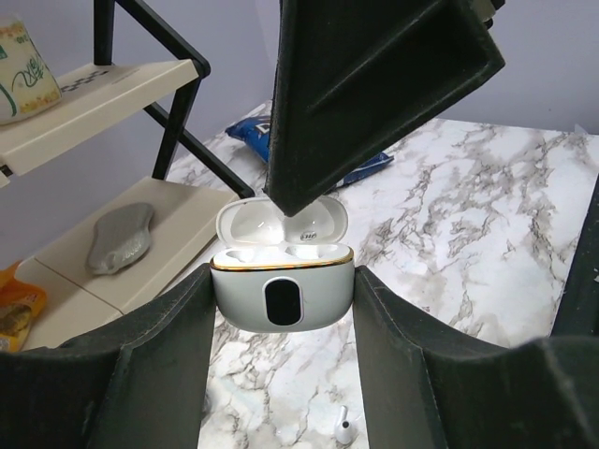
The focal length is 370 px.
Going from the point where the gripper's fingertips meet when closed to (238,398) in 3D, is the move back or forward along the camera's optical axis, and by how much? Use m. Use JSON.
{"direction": "forward", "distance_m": 0.200}

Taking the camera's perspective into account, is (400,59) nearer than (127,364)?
No

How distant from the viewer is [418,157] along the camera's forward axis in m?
0.60

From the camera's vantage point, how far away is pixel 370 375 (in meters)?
0.11

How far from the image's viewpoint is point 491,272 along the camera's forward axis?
0.40 m

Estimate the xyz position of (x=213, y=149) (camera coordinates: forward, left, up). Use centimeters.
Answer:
(78.5, 18.9, 17.1)

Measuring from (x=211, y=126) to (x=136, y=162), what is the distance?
0.21 meters

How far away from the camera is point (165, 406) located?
8.8cm

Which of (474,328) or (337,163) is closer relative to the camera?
(337,163)

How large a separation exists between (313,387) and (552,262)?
29.0 centimetres

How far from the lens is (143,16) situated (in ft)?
1.49

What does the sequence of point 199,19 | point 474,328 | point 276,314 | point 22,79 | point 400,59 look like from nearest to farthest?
point 400,59, point 276,314, point 474,328, point 22,79, point 199,19

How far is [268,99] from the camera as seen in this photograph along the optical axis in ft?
3.11

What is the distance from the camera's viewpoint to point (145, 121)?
68.8cm

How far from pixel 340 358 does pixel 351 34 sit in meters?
0.32

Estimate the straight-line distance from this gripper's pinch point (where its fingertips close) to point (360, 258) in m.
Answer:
0.32

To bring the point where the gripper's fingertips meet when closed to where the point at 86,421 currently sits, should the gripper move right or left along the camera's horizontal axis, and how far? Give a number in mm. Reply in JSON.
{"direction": "left", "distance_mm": 29}

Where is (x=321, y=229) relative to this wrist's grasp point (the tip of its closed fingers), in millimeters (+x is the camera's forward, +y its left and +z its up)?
(1, -14, 18)

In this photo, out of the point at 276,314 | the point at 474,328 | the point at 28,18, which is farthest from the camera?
the point at 28,18

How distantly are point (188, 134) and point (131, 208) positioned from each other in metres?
0.15

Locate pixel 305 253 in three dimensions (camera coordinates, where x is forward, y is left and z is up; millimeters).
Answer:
(135, -1, -9)

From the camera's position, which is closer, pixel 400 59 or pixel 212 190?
pixel 400 59

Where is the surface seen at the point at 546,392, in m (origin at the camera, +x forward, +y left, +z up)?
(0.036, -0.024, -0.016)

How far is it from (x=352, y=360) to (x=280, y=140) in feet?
0.95

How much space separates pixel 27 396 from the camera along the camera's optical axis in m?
0.05

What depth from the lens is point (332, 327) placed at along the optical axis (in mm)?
388
